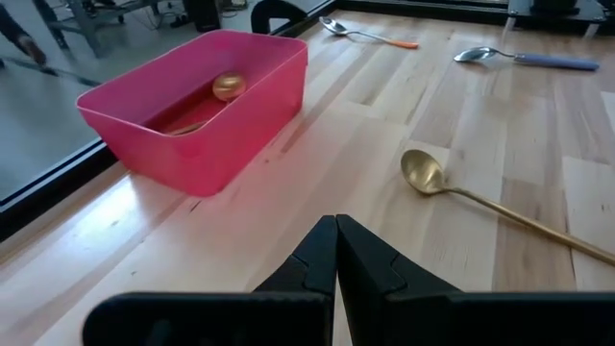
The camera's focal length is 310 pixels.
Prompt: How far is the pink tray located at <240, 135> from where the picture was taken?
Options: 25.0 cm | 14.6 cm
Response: 25.0 cm

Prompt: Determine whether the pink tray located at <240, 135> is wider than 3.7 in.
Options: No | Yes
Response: Yes

